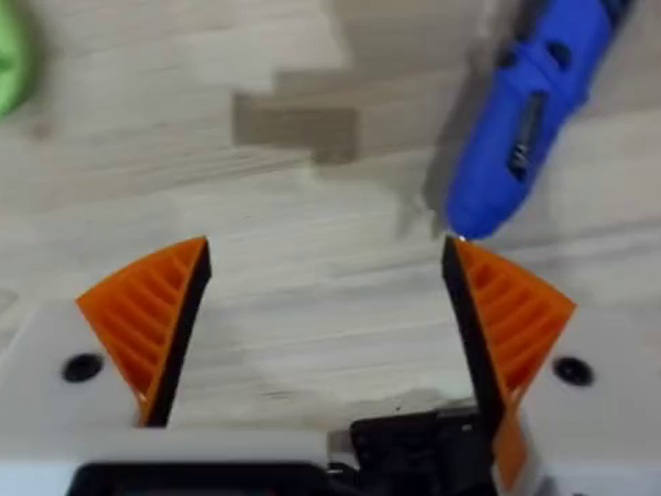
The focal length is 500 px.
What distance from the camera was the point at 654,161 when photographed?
0.336 m

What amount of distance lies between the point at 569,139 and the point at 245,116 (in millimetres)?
210

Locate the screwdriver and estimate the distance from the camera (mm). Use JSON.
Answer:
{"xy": [536, 112], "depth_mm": 280}

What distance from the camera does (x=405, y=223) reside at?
1.169ft

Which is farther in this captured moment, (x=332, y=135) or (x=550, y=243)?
(x=550, y=243)

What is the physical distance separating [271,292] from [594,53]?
25.7 cm

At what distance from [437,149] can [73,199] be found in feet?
0.824

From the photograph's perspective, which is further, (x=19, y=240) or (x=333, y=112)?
(x=19, y=240)

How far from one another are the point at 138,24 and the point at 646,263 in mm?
383

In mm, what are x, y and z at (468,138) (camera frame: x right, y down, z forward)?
(90, -71, 327)

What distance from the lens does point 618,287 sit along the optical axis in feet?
1.252

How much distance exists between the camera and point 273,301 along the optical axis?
15.19 inches

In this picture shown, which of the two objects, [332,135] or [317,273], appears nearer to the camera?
[332,135]

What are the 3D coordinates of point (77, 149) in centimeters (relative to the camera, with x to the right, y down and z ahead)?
(-16.8, -6.6, 33.1)

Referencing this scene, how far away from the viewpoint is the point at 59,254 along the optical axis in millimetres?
367

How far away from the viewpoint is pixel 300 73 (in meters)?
0.309

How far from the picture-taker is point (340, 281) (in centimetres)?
37.8

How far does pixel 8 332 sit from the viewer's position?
0.401m
